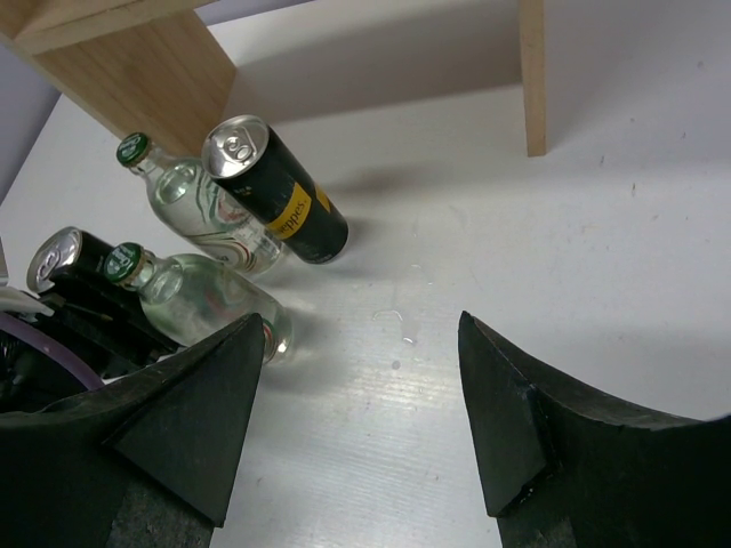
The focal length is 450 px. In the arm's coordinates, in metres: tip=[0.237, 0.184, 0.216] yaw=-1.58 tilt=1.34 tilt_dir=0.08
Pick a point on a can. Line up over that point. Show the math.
Can: at (244, 156)
Going straight down, the gripper lands at: (474, 414)
Gap right in the image ≈ -0.113 m
Gap up in the image ≈ 0.154 m
Image right, in the arm's axes = (cos(yaw), sin(yaw)) = (cos(-1.58), sin(-1.58)) = (-0.009, -1.000)
Image up, in the arm's axes = (-sin(yaw), cos(yaw)) = (1.000, -0.009)
Move = gap right × image right + gap up × image up = -0.113 × (-0.009, -1.000) + 0.154 × (1.000, -0.009) = (0.155, 0.112) m
Target = tip + move = (0.237, 0.184) + (0.155, 0.112) = (0.392, 0.296) m
Length of the move = √(0.155² + 0.112²) = 0.191 m
Already lined up (within 0.02 m)? 0.191 ≥ 0.02, so no
